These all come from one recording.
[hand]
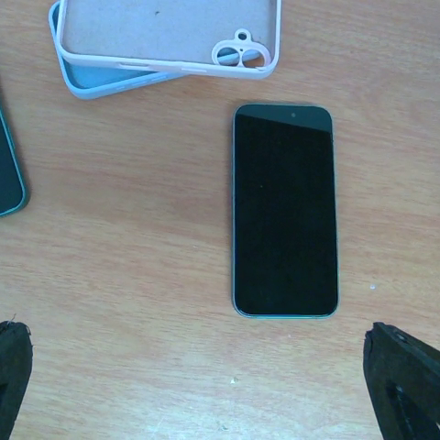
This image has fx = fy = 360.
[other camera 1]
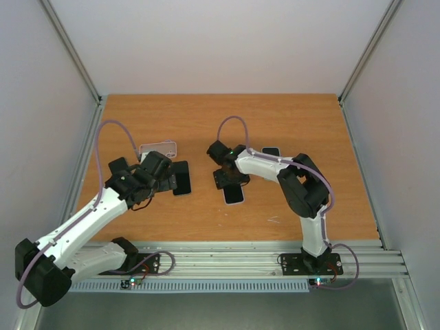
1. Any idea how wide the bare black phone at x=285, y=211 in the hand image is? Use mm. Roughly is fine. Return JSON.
{"answer_mm": 72}
